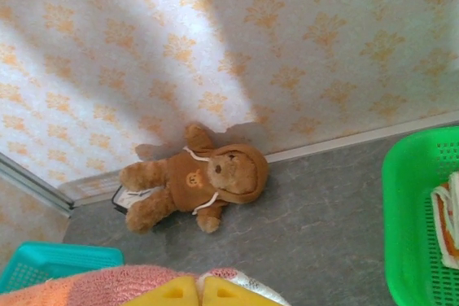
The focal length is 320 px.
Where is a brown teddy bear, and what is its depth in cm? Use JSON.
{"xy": [207, 177], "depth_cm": 62.1}
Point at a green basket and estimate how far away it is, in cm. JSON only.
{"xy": [420, 163], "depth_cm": 45.0}
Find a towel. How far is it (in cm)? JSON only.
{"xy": [445, 195], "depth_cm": 44.0}
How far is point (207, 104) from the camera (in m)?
0.602
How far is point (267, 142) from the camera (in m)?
0.671
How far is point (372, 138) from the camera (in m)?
0.597
